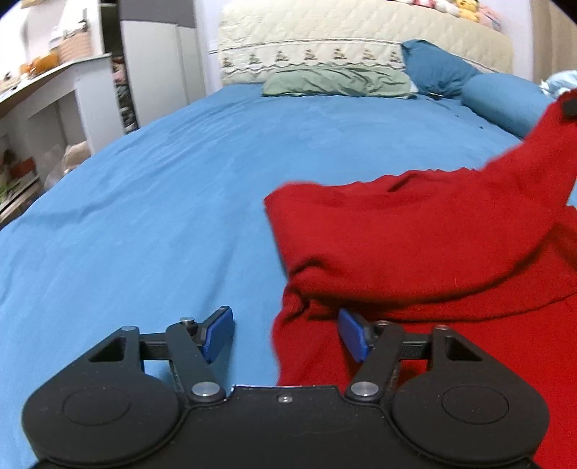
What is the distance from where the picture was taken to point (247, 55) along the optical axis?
1195mm

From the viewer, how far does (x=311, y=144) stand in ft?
1.34

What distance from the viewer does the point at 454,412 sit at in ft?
0.14

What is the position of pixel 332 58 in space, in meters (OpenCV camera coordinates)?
(0.255, -1.008, 1.141)

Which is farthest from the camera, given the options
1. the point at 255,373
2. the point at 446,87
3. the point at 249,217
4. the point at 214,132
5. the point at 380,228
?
the point at 446,87

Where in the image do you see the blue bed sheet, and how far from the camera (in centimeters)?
(162, 216), 25.6 centimeters

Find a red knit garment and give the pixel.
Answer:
(426, 245)

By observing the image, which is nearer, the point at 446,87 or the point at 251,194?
the point at 251,194

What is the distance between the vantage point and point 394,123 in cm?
53.0

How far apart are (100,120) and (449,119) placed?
3.521 feet

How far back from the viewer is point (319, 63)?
1.17m

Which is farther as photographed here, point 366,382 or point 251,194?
point 251,194

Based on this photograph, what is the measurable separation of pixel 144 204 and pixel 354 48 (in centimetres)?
140.4

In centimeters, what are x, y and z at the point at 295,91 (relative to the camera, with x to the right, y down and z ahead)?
(4.3, -62.0, 92.3)

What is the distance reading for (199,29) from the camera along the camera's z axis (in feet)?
3.95

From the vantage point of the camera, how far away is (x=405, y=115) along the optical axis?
0.61m

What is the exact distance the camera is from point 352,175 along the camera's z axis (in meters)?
0.30

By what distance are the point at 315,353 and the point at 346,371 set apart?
18mm

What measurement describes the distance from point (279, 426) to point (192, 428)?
19mm
